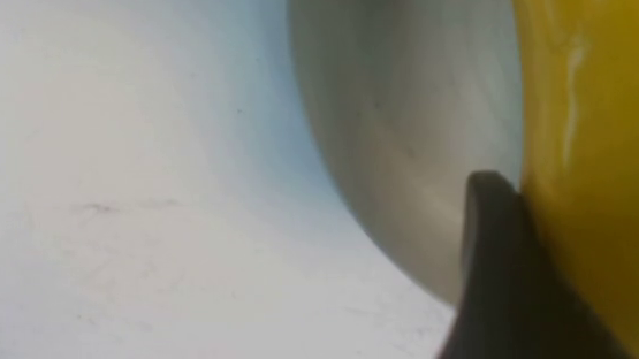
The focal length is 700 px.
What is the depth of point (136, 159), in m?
0.20
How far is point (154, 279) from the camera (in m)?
0.21
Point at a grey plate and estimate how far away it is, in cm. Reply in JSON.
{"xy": [408, 59], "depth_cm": 17.8}
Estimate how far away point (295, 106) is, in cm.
18.5
